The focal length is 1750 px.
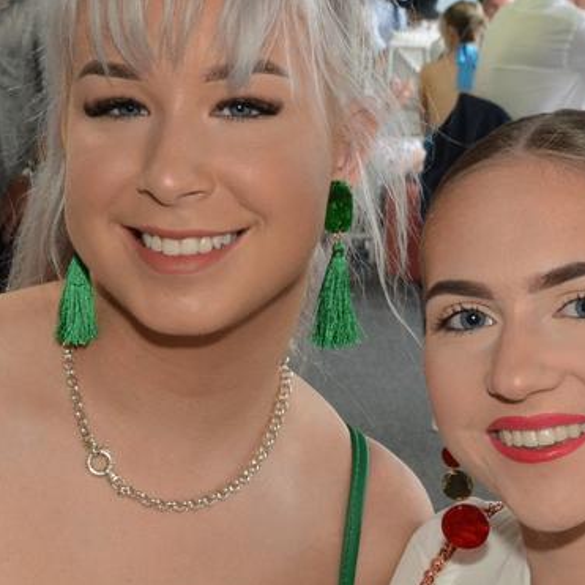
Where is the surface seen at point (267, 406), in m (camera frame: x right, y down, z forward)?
(-0.02, 0.10, 1.53)

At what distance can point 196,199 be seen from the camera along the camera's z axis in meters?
1.31

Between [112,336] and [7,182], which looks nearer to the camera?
[112,336]

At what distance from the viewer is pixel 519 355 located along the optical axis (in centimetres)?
121

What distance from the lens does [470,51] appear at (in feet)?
27.9

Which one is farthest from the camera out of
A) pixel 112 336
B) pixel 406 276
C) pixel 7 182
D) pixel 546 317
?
pixel 7 182

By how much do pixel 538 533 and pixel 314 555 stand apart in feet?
0.79

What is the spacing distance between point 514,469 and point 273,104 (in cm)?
35

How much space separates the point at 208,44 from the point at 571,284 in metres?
0.33

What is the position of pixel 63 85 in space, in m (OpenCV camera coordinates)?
(-0.19, -0.17, 1.44)

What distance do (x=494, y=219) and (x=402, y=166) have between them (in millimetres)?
379

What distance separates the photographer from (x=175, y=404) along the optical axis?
4.81 ft

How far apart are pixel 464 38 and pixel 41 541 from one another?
23.9 feet

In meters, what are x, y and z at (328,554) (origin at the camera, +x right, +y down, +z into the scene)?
(0.03, 0.23, 1.51)

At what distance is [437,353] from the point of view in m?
1.26

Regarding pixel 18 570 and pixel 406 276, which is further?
pixel 406 276

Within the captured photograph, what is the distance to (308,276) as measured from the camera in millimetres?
1557

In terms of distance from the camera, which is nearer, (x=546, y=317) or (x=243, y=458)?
(x=546, y=317)

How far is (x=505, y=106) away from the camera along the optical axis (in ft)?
18.9

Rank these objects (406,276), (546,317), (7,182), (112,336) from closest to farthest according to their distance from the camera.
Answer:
(546,317), (112,336), (406,276), (7,182)

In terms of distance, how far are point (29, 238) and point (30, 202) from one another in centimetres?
3

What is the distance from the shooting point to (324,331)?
5.20 ft

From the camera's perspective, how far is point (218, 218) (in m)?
1.31
